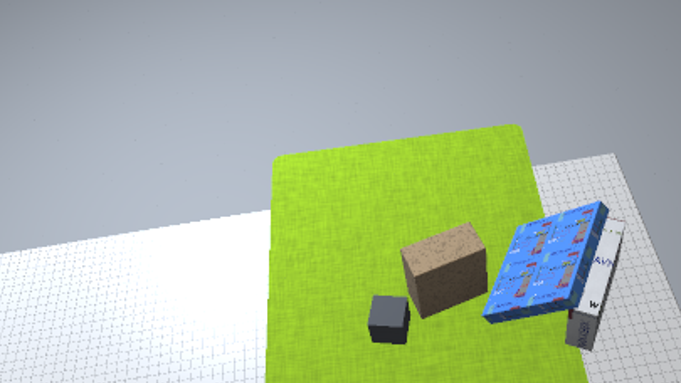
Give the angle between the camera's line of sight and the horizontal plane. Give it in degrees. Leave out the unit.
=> 48
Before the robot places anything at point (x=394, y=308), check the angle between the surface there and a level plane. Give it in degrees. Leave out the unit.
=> 1
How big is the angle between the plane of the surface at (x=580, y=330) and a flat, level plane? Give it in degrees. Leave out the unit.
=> 90
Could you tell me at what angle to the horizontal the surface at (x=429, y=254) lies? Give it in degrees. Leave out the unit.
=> 0
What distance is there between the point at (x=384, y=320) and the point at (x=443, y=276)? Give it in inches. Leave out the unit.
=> 3.3
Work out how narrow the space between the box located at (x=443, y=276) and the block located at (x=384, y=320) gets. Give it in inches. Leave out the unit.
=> 0.4
